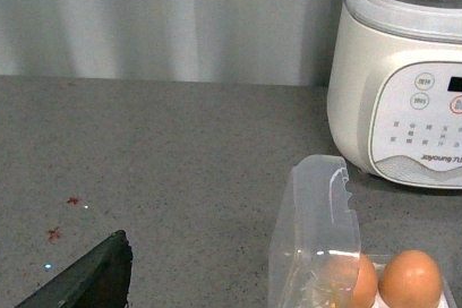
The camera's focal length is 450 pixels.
1. From the camera's perspective on the wrist, up or down to point at the egg at x=409, y=287?
Down.
2. how far to the box at x=316, y=225 from the fingertips
12.6 centimetres.
3. teleop check: sideways distance from claw to the egg at x=409, y=287?
Right: 8.4 centimetres.
4. How much does the wrist need to advance for the fingertips to be even with the egg at x=409, y=287?
14.6 centimetres.
